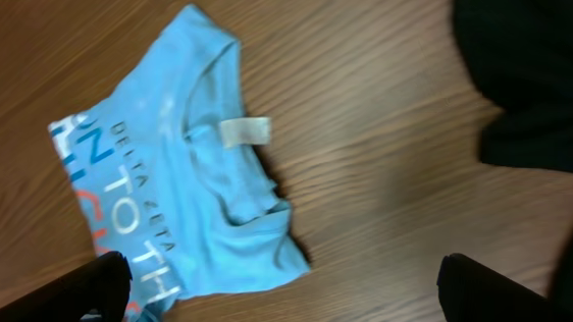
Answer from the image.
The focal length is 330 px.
How far do the arm's fingertips sit from the light blue T-shirt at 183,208?
Answer:
about 0.256 m
I'm aiming for the small white tag: left or right from here?
Answer:
left
How much do I need to move up or down, in my own frame, to center the gripper on the black garment at 534,11?
Answer:
up 0.063 m
